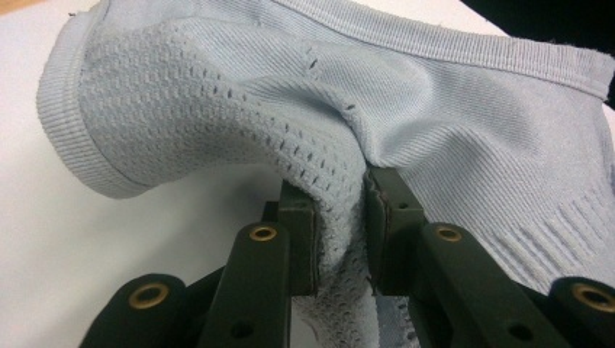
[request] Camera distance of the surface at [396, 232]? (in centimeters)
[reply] Close to 7.8 cm.
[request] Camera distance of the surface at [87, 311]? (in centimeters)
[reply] Close to 16.2 cm.
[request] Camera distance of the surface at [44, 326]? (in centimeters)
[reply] Close to 15.6 cm.
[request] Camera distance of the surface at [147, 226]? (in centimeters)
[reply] Close to 18.7 cm.
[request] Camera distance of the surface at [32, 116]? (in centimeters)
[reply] Close to 20.2 cm.
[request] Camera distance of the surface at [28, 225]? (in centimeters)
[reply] Close to 17.4 cm.
